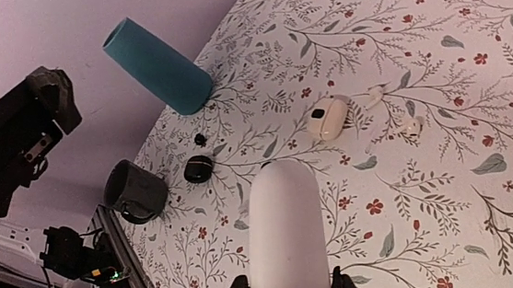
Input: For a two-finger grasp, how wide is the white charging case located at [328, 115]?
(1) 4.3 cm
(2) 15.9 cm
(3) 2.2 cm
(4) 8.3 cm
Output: (1) 4.3 cm
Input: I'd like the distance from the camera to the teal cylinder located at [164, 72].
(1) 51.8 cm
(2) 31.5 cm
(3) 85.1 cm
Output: (1) 51.8 cm
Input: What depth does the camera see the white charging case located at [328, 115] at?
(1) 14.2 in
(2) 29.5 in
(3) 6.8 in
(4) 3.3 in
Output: (1) 14.2 in
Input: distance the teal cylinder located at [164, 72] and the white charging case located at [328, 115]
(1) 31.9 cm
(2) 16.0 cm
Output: (1) 31.9 cm
